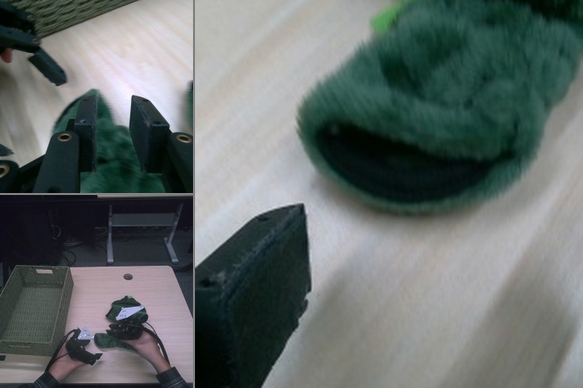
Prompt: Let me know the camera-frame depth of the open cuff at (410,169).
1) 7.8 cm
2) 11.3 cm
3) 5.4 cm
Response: 2)

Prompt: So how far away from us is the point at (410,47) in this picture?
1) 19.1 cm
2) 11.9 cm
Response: 2)

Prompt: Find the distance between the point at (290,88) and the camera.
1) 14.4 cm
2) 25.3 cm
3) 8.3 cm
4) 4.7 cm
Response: 1)

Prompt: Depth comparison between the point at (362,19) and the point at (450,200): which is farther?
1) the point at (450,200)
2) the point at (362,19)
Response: 2)

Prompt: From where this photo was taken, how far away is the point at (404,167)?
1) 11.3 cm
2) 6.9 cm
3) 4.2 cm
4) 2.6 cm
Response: 1)

